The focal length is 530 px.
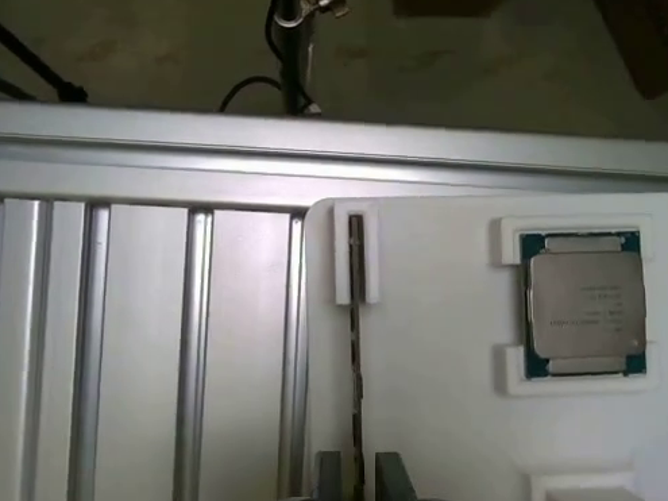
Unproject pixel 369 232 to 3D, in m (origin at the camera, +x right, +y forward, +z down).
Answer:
(0.012, 0.178, -0.006)

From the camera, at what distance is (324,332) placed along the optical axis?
19.9 centimetres

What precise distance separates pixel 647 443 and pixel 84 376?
0.218 m

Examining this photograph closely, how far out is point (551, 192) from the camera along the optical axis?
0.216m

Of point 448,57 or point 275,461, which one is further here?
point 448,57

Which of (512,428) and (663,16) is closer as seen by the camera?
(512,428)

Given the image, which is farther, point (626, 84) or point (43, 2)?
point (626, 84)

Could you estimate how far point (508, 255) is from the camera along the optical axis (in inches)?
7.66

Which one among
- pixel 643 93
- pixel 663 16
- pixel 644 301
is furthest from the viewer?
pixel 643 93

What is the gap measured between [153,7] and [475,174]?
107.6 cm

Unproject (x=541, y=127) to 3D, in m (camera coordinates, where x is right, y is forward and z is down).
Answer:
(0.431, 1.118, -0.254)

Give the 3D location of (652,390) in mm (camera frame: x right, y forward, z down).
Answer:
(122, 203, 54)

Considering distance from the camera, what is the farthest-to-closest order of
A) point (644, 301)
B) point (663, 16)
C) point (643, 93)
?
point (643, 93) > point (663, 16) > point (644, 301)

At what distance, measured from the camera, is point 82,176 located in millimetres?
204

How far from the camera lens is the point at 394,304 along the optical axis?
0.201 meters

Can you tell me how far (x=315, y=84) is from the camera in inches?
43.05

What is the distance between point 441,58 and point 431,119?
0.443ft

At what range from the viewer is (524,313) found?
193 millimetres

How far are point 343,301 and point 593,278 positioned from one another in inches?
3.62

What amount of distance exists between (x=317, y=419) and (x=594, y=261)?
0.116m

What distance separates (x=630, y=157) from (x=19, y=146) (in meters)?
0.246

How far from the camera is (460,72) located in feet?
3.675

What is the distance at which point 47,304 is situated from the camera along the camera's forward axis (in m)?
0.201
